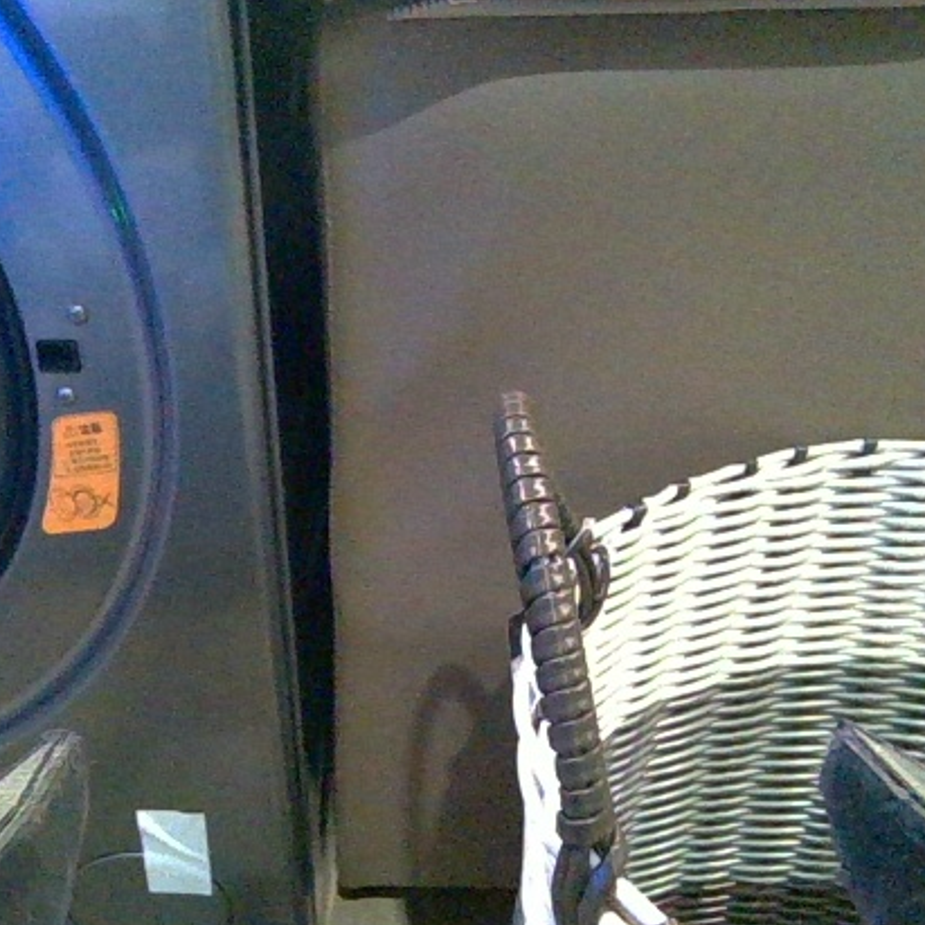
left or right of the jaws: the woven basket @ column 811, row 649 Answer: Right.
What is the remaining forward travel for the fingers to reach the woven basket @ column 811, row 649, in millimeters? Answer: 285 millimeters.
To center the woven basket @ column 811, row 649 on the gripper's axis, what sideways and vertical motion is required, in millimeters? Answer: 216 millimeters right; 196 millimeters down.
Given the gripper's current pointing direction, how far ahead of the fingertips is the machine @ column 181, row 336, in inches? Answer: 11.6 inches.
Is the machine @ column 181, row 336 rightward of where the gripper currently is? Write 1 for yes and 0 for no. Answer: 0
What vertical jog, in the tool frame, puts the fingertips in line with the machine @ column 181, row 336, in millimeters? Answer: 41 millimeters down.
